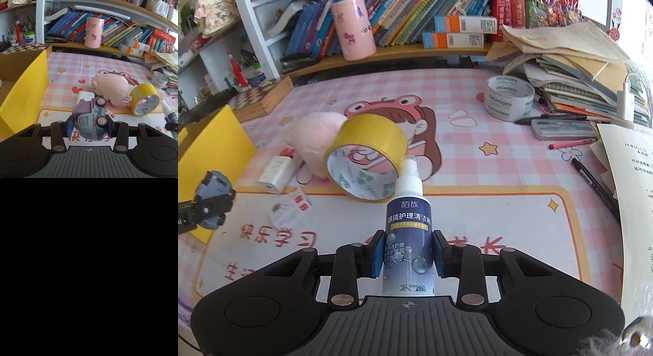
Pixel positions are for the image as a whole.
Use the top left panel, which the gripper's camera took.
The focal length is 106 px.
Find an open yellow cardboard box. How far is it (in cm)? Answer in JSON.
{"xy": [23, 84], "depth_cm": 16.0}
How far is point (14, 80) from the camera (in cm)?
30.3
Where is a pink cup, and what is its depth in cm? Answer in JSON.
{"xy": [94, 32], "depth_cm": 46.2}
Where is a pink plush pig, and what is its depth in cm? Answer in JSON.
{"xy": [109, 85], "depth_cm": 26.4}
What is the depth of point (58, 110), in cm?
25.5
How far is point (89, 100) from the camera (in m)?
0.261
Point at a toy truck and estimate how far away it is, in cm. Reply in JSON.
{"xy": [92, 118], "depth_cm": 11.8}
